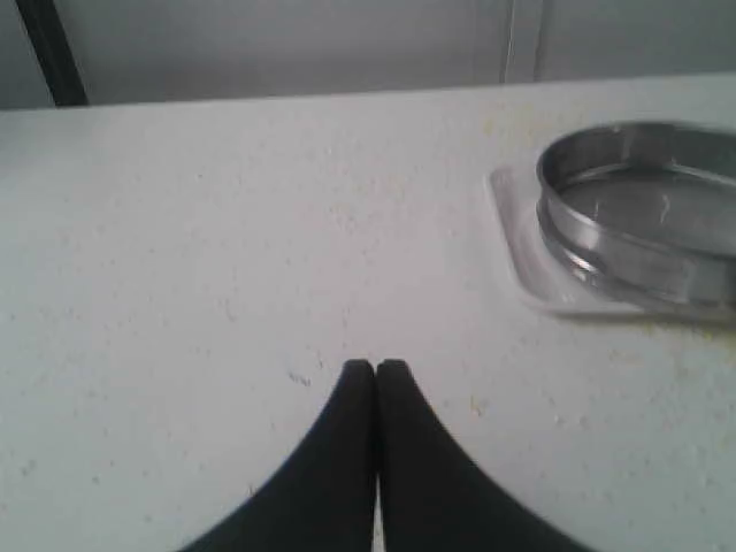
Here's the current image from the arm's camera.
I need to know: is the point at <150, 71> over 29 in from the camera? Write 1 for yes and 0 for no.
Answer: 1
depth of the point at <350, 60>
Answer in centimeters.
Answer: 112.0 cm
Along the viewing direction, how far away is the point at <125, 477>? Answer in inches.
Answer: 11.1 in
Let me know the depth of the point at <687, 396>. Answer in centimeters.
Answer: 30.8 cm
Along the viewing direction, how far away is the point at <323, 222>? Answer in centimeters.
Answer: 46.9 cm
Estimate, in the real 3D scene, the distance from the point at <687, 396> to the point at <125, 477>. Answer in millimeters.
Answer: 294 mm
